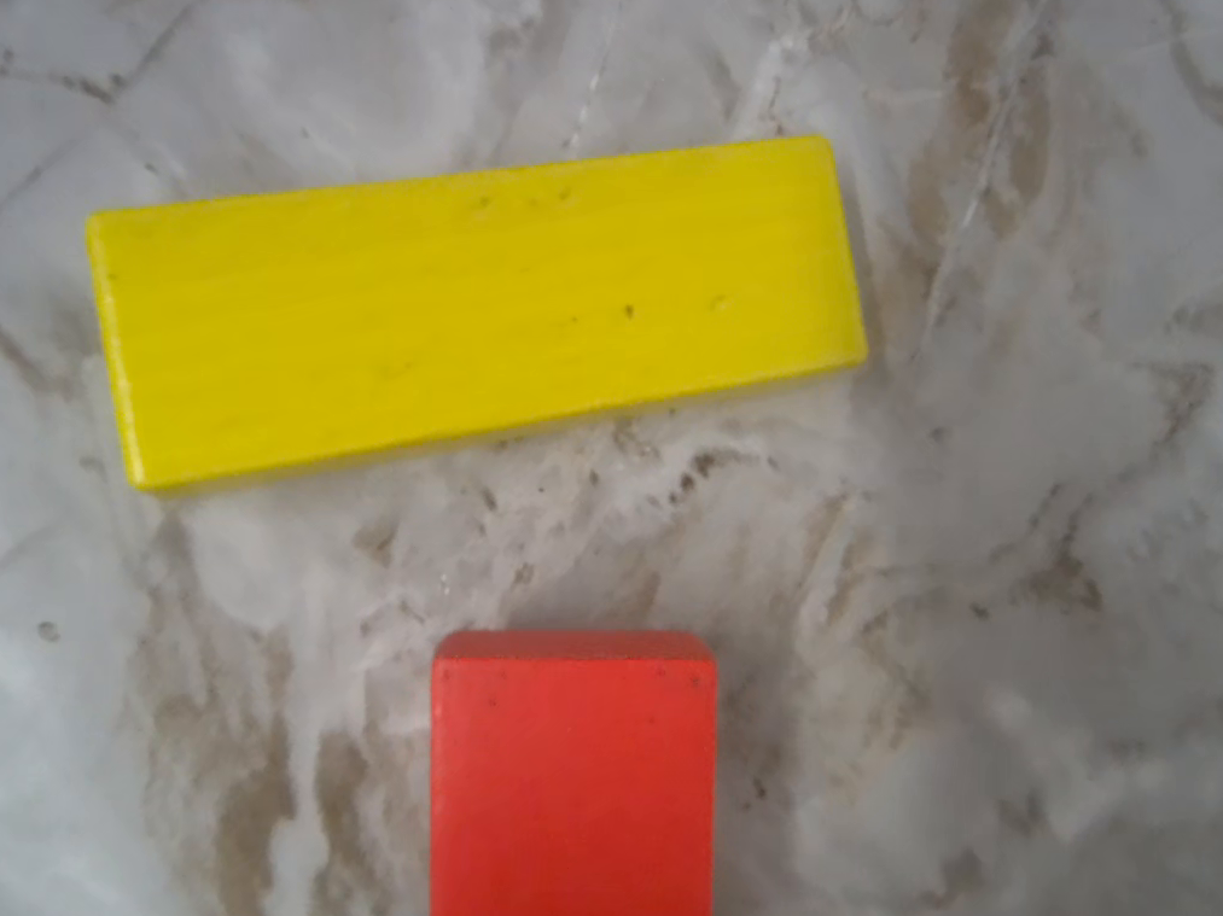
[request] Does the width of the yellow block near column 333, row 321 exceed 0.01 metres?
A) No
B) Yes
[reply] B
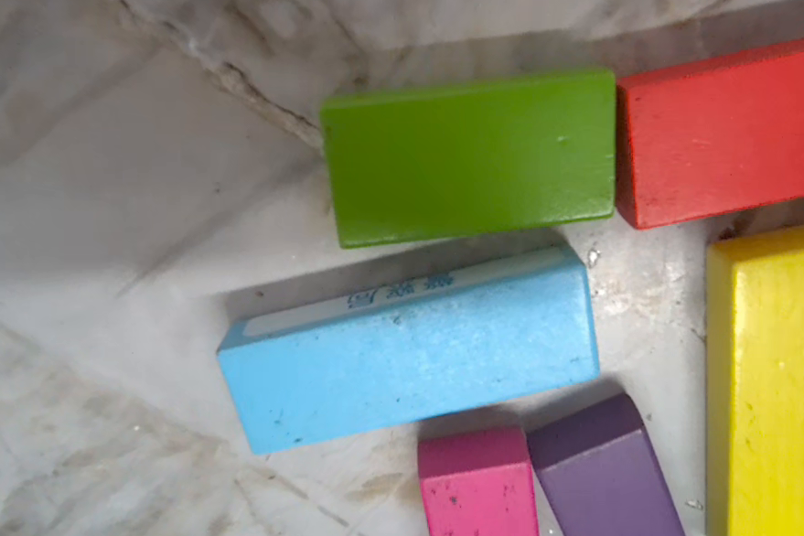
[request] Does the width of the green block near column 496, row 155 exceed 0.01 metres?
A) No
B) Yes
[reply] B
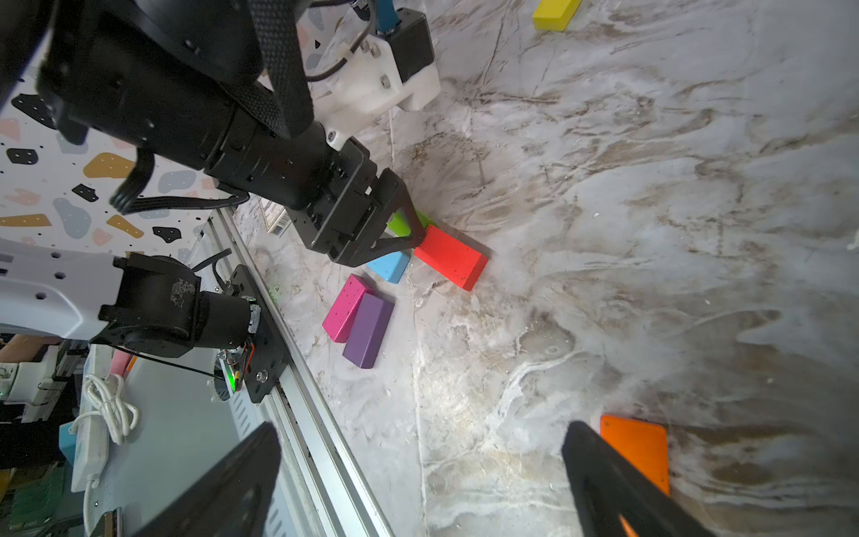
[request] Does the width of the red block near column 461, row 263 exceed 0.045 metres?
A) No
B) Yes
[reply] A
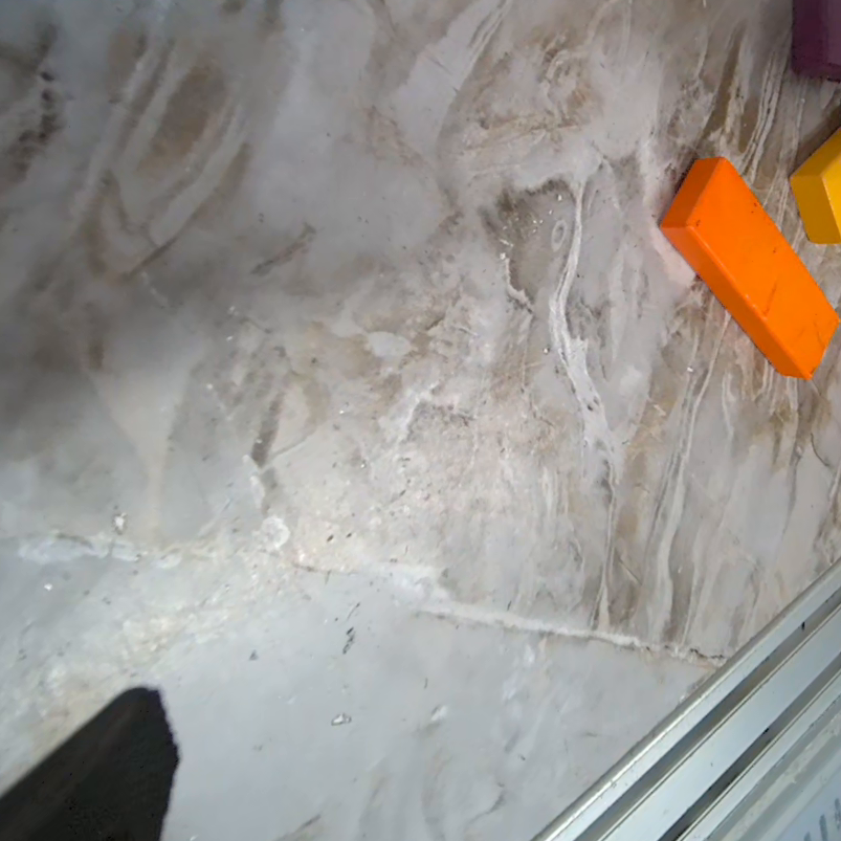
[request] Does the width of the orange block near column 717, row 226 exceed 0.05 metres?
A) No
B) Yes
[reply] A
